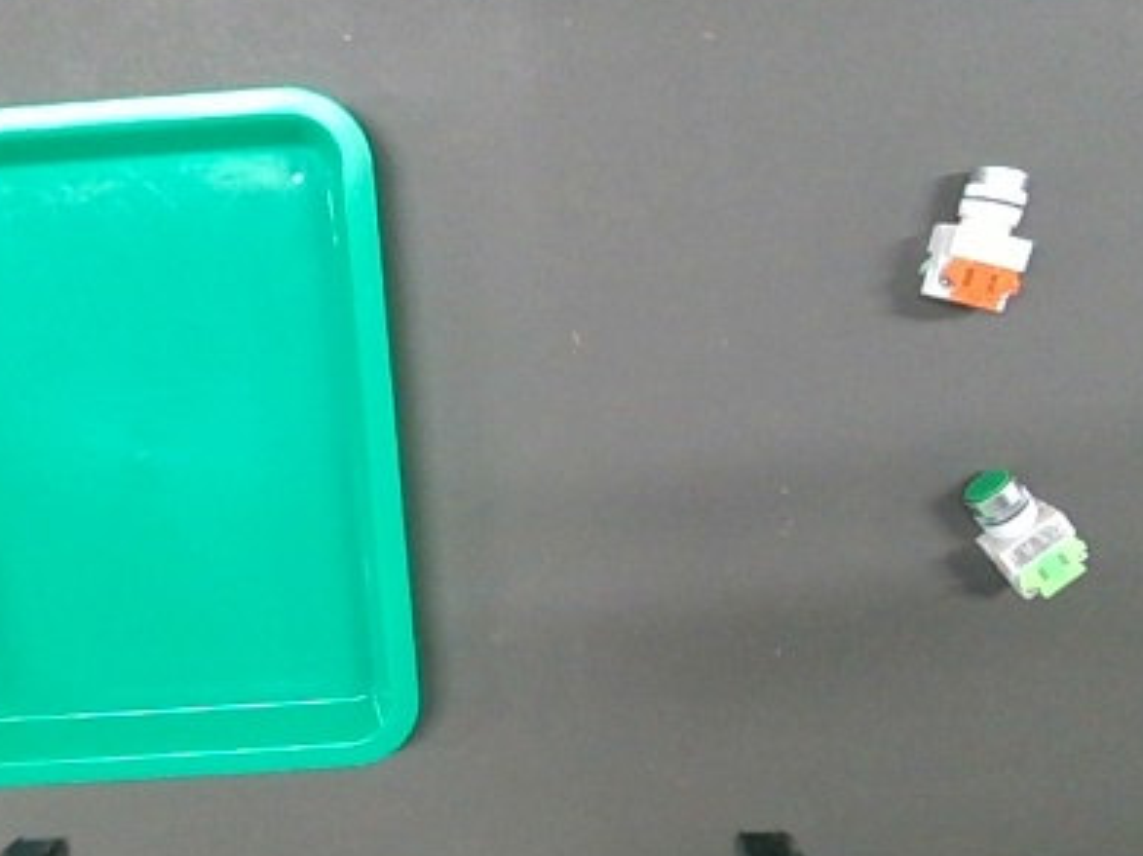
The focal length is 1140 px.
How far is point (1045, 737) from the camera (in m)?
0.606
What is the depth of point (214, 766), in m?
0.581
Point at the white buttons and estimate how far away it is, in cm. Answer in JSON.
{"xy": [983, 252], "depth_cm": 51.9}
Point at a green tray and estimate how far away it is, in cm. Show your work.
Position in the image: (124, 442)
Edges: (81, 106), (140, 778)
Size in pixels = √((140 − 81)² + (778 − 106)²) = 675 px
True size ≈ 33.1 cm
Depth = focal length × true size / size in pixels = 1140 × 33.1 / 675 = 55.9 cm
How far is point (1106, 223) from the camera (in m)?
0.543
